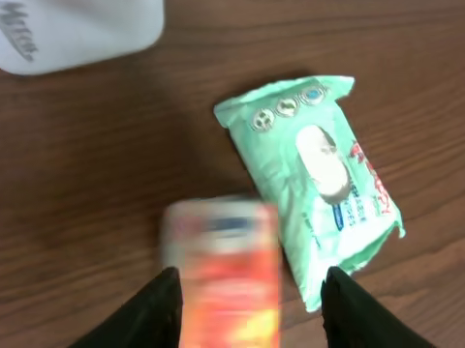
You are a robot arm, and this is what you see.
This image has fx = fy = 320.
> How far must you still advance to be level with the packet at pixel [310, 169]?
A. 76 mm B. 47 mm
A
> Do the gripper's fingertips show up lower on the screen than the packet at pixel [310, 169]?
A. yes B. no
A
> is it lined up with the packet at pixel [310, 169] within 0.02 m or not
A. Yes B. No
B
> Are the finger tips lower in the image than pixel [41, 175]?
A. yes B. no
A
